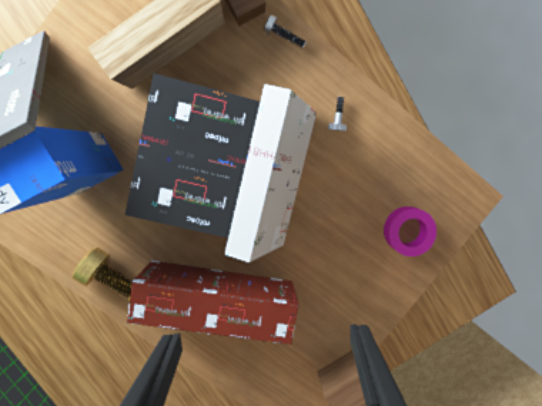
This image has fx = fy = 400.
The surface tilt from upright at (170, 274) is 0°.
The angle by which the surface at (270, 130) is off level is 21°.
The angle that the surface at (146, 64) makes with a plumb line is 0°.
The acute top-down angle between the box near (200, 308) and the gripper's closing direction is 13°.
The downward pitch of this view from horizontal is 82°.
